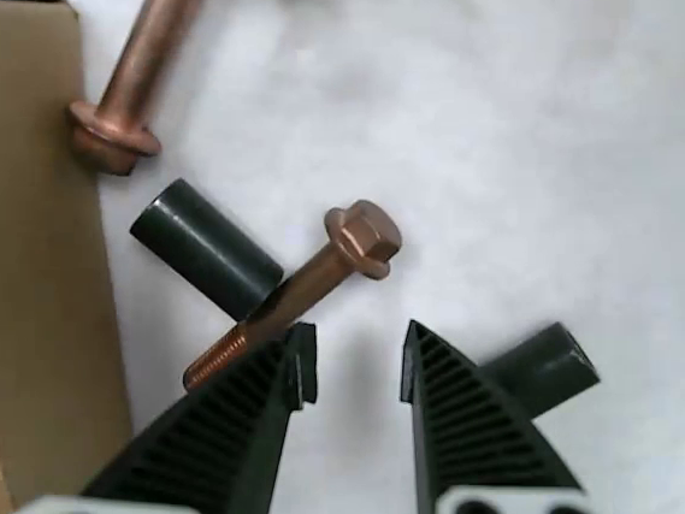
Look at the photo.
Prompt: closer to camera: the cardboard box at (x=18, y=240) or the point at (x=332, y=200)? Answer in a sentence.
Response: The cardboard box at (x=18, y=240) is in front.

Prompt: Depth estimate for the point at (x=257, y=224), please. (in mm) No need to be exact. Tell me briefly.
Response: Looks like 144 mm.

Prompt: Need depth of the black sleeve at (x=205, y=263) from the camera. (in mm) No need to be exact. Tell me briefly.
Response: 132 mm.

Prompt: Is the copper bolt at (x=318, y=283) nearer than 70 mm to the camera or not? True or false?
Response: False

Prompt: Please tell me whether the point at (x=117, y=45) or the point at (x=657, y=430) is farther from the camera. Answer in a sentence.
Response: That's the point at (x=657, y=430).

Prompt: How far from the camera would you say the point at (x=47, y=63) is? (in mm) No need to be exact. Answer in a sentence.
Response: It's roughly 123 mm from the lens.

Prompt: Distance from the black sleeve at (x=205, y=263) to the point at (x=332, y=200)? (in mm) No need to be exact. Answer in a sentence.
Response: They're about 36 mm apart.

